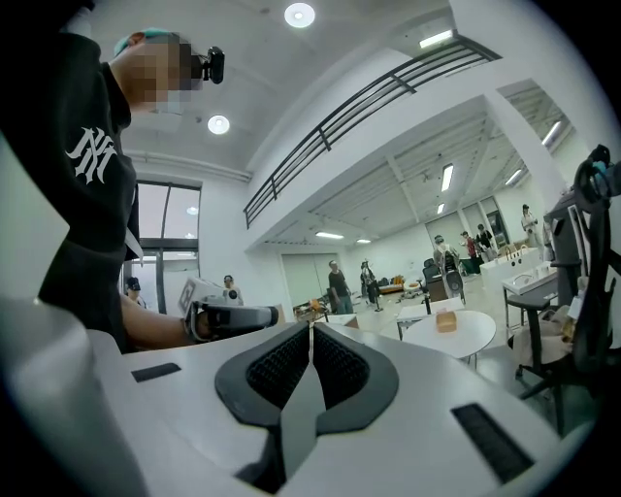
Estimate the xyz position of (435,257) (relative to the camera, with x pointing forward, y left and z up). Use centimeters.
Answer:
(256.5, -264.7, -13.0)

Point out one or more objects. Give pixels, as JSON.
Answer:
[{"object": "container", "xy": [445, 320]}]

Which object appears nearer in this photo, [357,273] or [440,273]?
[440,273]

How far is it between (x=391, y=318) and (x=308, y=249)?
140.49 inches

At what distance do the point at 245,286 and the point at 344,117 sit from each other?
410.8 cm

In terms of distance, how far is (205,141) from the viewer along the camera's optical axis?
2.900 meters

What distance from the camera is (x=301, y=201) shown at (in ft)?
7.240

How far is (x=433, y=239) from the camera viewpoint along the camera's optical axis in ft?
15.378

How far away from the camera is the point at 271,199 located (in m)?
3.067

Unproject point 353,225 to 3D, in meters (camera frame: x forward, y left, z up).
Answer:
(4.466, -1.355, 0.815)

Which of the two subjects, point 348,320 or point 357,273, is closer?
point 348,320

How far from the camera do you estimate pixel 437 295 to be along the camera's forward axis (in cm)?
258.8

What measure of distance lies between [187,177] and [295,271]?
4.315 m

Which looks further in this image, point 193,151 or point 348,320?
point 193,151

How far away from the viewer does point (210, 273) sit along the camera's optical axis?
3.050m

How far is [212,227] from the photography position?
131.14 inches

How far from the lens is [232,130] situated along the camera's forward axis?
292.3 cm

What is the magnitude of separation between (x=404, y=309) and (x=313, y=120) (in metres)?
3.495
